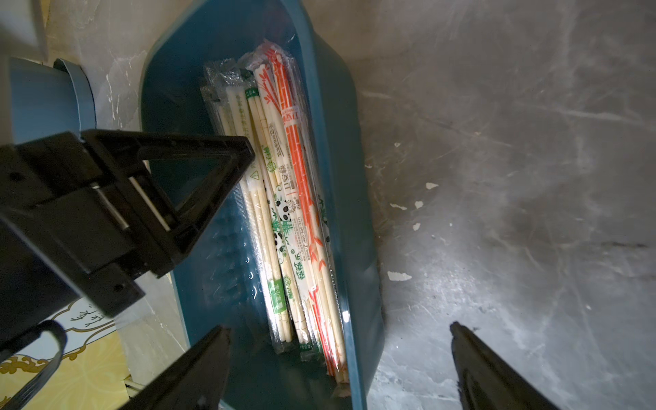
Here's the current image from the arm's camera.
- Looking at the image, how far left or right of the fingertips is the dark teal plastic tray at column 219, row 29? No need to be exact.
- 0.07 m to the left, more or less.
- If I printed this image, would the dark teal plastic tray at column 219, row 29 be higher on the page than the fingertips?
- Yes.
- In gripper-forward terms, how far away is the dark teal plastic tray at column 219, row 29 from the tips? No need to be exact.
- Something like 0.11 m.
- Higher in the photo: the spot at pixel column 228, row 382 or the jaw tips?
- In the photo, the jaw tips appear higher than the spot at pixel column 228, row 382.
